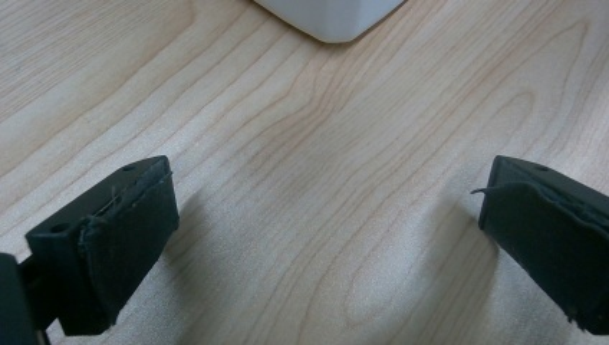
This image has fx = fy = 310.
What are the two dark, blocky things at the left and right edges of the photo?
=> The gripper's fingers
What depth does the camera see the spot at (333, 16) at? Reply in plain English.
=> It's about 4.4 inches away.
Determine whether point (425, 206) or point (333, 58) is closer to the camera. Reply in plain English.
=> Point (425, 206), it seems.
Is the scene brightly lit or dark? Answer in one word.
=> Bright
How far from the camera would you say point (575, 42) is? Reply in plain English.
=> The depth is 5.0 inches.
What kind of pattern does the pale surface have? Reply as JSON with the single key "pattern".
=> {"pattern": "wood grain"}
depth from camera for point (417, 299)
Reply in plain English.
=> Looks like 3.5 inches.
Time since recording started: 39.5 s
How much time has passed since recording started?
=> 39.5 seconds have passed since recording started.
